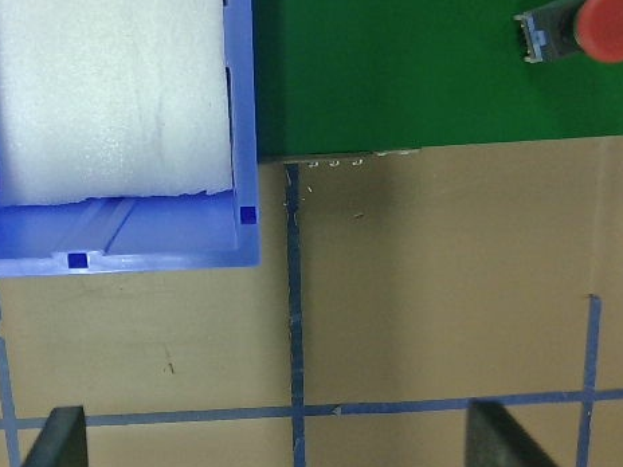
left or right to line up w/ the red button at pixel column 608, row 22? right
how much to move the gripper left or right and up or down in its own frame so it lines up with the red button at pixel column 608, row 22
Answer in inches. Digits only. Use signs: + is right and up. (7.5, 5.1)
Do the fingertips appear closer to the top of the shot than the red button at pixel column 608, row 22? no
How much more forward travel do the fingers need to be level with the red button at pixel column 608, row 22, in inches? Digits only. 7.4
